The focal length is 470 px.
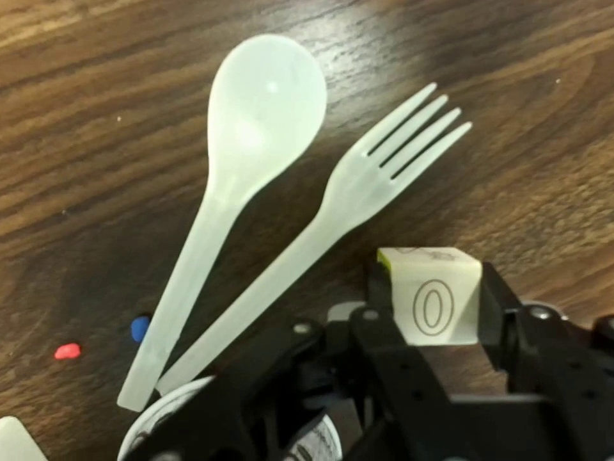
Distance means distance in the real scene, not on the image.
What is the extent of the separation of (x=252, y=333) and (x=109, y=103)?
0.10 meters

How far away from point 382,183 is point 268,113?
0.05 meters

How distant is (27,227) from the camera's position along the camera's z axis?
17.1 centimetres

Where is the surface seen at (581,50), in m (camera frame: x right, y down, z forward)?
(0.104, -0.068, 0.170)

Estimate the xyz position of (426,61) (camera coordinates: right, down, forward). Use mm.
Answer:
(43, -61, 167)

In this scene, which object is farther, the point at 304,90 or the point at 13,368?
the point at 13,368

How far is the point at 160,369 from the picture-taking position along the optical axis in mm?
181

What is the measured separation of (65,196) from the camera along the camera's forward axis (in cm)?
17.0

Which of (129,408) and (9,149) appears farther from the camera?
(129,408)

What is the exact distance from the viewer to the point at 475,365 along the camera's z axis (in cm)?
19.6

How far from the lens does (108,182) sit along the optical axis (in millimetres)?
169

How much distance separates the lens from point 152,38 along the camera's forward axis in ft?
0.53

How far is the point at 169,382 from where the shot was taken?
0.18m

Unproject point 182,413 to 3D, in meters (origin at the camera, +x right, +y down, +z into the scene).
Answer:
(-0.024, 0.035, 0.093)

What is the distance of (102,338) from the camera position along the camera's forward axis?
0.18m

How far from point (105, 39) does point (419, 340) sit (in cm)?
14.4

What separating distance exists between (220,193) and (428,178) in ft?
0.25

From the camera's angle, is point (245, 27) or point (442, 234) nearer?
point (245, 27)

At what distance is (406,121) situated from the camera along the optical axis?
172 mm

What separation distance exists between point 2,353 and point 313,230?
0.398ft

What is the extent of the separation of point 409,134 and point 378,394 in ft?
0.35
